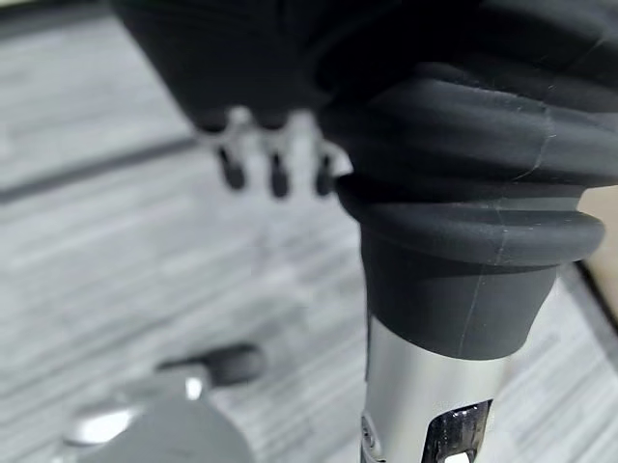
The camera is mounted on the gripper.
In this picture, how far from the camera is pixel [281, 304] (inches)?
24.6
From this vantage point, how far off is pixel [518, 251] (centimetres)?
7.3
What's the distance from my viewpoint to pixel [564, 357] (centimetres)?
75.4
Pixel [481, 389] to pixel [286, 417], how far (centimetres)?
55.4
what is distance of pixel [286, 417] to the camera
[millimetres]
570
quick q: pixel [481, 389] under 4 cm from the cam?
no
